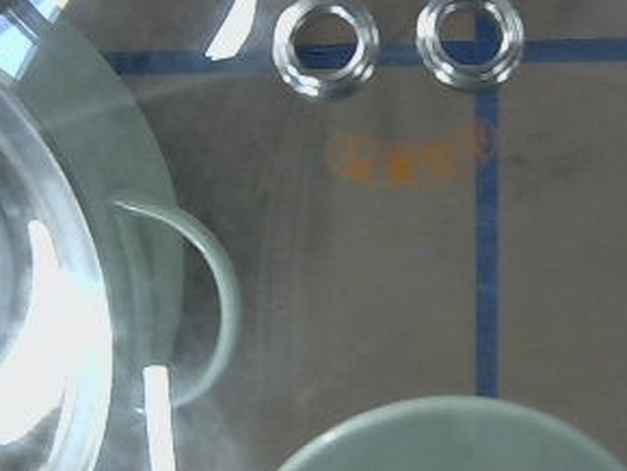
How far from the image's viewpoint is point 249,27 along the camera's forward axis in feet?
0.733

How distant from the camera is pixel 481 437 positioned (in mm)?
153

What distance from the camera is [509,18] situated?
9.92 inches

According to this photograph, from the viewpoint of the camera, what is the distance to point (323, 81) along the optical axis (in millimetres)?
239

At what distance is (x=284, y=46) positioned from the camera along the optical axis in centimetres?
22.6

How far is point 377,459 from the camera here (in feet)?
0.500

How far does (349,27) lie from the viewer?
233 mm

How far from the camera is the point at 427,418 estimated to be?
0.506 ft

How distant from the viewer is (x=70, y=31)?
206 mm
